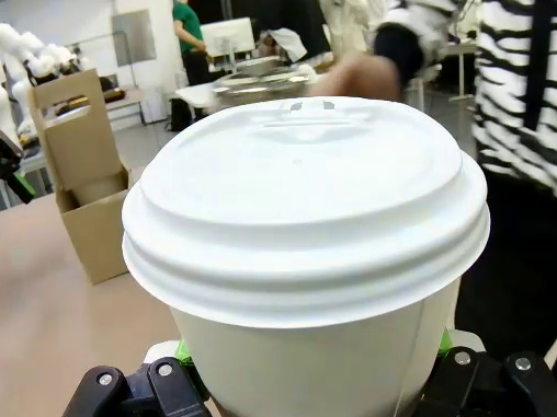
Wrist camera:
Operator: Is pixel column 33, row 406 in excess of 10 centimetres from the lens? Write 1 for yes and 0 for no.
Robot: 1
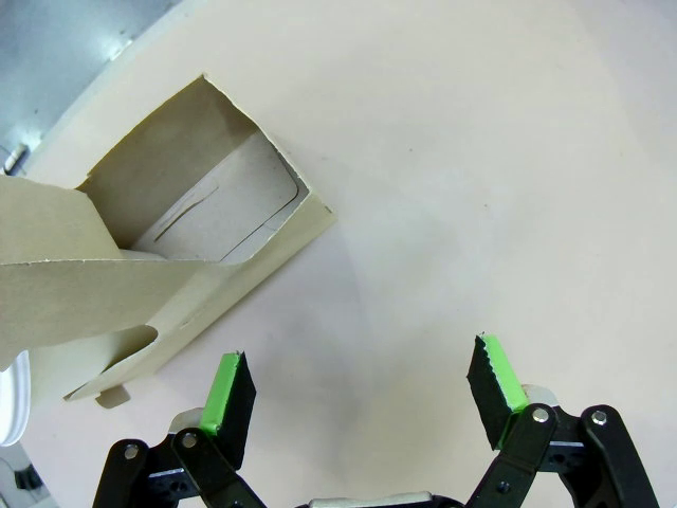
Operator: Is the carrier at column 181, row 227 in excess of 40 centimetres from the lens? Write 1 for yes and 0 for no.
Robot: 0
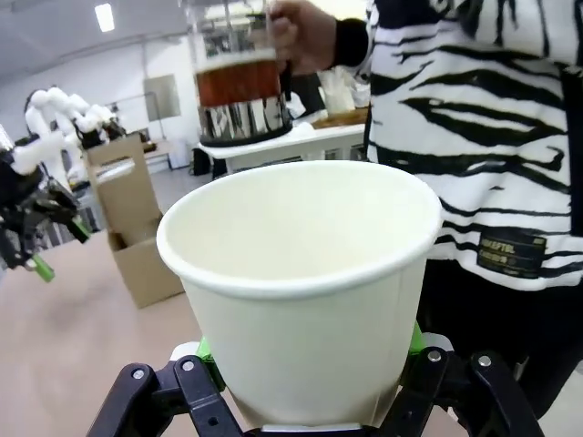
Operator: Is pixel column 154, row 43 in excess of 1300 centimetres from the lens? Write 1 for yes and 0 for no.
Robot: 0
